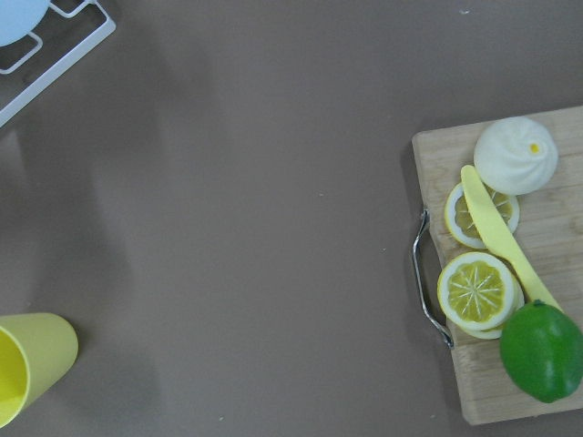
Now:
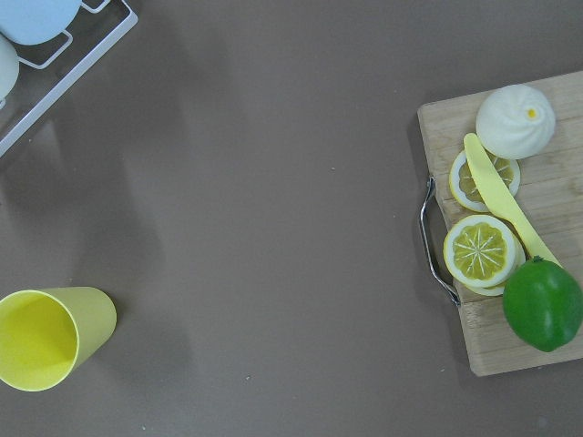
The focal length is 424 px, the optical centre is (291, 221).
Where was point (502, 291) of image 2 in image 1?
[499, 335]
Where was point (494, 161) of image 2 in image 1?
[492, 196]
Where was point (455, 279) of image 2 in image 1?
[448, 320]
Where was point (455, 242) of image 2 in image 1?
[450, 281]
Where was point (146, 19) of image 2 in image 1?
[124, 27]
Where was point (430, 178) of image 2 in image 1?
[424, 211]
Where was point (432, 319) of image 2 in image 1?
[422, 361]
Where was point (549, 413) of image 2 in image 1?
out of view
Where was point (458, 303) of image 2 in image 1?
[451, 345]
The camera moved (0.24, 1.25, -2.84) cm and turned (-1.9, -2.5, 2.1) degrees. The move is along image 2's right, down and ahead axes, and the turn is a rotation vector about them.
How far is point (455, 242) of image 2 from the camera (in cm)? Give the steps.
Same point in image 1: (450, 281)
Lens distortion: small
Without the rotation = (450, 281) rotated by (1.9, 2.5, -2.1) degrees = (473, 261)
Parallax in y = 261 - 242 = 19 px
Pixels from centre = 261 - 221 = 40 px
Depth = (focal length * move down - pixels from centre * move ahead) / parallax = (424 * 1.25 - 40 * (-2.84)) / 19 = (530 - (-113.6)) / 19 = 643.6 / 19 = 33.9 cm
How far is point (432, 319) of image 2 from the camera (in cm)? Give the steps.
Same point in image 1: (422, 361)
Lens distortion: small
Without the rotation = (422, 361) rotated by (1.9, 2.5, -2.1) degrees = (446, 342)
Parallax in y = 342 - 319 = 23 px
Pixels from centre = 342 - 221 = 121 px
Depth = (focal length * move down - pixels from centre * move ahead) / parallax = (424 * 1.25 - 121 * (-2.84)) / 23 = (530 - (-343.64)) / 23 = 873.64 / 23 = 38.0 cm
